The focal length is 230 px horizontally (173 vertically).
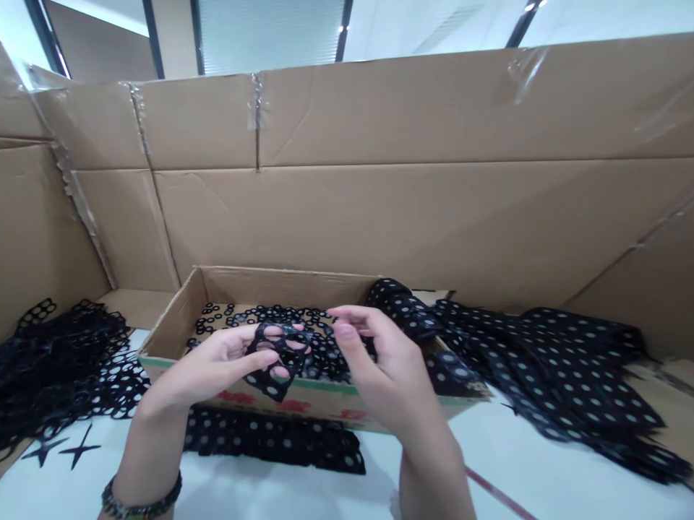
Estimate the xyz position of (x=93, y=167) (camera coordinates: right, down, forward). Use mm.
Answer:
(-488, -259, 302)

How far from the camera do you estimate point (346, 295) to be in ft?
1.923

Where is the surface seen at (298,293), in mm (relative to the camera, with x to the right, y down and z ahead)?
(-108, 109, 557)

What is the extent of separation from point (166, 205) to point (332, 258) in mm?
426

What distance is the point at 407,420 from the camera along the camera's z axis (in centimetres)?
19.2

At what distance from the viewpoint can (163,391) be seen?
0.466 feet

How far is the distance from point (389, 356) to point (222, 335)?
0.135 meters

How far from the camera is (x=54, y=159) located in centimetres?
24.9

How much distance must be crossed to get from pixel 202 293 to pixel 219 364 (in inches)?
14.87

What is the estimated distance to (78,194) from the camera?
1.026ft

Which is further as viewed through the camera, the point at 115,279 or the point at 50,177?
the point at 115,279

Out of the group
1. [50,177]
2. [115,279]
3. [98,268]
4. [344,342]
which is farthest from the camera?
[115,279]

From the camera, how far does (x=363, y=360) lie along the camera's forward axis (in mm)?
199

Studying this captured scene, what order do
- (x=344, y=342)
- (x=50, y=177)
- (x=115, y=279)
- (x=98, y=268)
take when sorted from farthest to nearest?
(x=115, y=279) > (x=98, y=268) > (x=50, y=177) > (x=344, y=342)

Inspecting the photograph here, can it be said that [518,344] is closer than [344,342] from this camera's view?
No

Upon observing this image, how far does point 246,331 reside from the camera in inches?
7.89

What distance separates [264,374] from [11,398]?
0.391m

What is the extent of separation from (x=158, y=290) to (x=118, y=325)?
180 millimetres

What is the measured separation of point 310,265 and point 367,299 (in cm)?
16.3

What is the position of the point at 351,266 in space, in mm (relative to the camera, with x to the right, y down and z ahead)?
(8, 23, 637)

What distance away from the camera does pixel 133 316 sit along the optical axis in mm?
407

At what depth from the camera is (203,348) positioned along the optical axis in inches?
6.77
